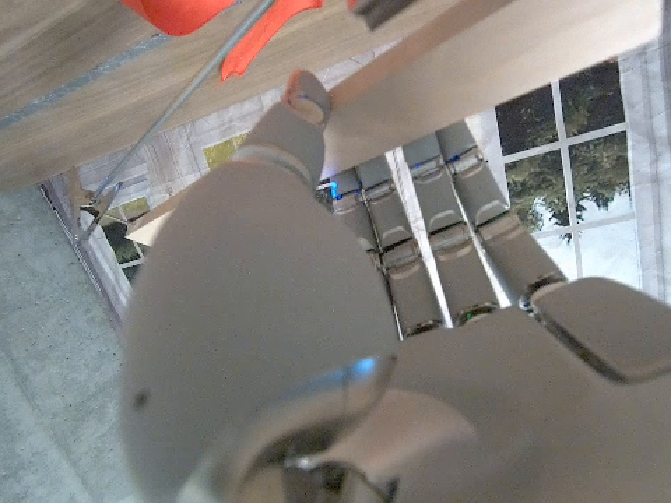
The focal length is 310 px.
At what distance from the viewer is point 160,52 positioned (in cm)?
35.2

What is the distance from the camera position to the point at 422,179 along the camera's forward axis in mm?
120

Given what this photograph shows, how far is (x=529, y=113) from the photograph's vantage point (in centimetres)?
45.2

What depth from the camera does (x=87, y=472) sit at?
2.762 feet

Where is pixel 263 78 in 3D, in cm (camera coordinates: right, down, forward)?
(-11.0, -24.8, 50.7)

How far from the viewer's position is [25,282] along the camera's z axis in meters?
0.805

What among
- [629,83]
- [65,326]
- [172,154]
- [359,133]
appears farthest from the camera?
[65,326]

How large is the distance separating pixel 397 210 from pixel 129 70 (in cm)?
39.1

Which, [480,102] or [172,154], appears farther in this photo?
[172,154]

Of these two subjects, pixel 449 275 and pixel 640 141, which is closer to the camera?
pixel 449 275

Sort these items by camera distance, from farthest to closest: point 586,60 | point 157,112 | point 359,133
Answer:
1. point 157,112
2. point 359,133
3. point 586,60

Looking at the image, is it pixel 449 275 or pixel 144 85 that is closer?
pixel 449 275

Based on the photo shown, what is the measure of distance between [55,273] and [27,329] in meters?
0.133

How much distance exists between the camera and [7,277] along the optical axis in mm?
781

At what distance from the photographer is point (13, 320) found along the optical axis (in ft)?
2.541

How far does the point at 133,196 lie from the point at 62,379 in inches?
18.44

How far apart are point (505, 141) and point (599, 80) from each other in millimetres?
140

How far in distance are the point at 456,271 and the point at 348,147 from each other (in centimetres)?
6.2

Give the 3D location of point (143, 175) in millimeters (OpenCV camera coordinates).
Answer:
(-409, -150, 721)

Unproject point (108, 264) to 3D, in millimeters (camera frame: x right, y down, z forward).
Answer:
(-561, 32, 838)

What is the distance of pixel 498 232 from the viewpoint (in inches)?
3.99

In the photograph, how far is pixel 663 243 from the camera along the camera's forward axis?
420 millimetres

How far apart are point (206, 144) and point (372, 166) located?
1.956 ft
